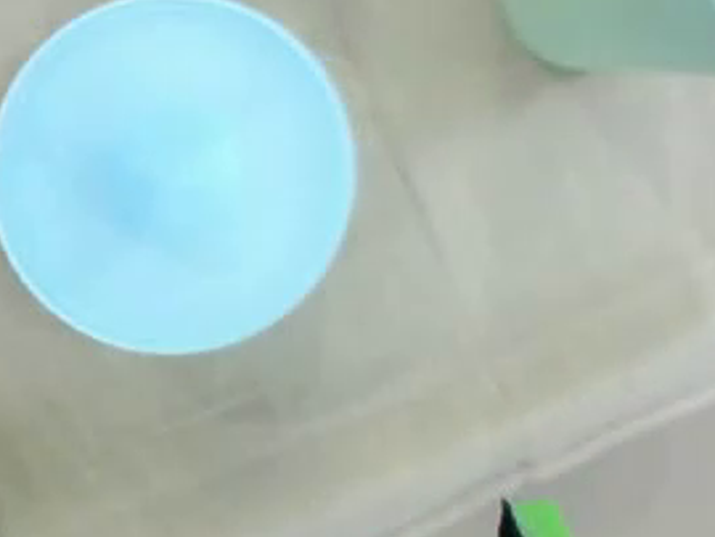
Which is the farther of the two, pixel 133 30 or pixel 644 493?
pixel 644 493

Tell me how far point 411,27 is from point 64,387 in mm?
184

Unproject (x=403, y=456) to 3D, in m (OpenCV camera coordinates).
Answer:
(0.020, 0.076, 0.387)

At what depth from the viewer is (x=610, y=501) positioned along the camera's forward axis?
431 millimetres

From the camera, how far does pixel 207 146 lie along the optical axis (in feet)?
1.03

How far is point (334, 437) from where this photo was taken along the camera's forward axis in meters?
0.37

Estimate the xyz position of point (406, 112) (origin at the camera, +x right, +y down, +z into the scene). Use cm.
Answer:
(1.9, -5.8, 35.6)

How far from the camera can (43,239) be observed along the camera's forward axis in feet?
0.99

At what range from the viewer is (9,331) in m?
0.33

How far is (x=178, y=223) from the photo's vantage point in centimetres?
31.3

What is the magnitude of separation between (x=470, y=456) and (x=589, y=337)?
70 mm

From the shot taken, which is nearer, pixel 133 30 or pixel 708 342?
pixel 133 30

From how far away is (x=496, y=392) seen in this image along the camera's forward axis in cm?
39.3

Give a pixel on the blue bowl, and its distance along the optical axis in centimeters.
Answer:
[170, 173], 31.1 centimeters

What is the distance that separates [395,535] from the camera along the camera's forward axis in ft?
1.30

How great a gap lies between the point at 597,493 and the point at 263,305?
20.0cm

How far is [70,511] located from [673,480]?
27.9cm
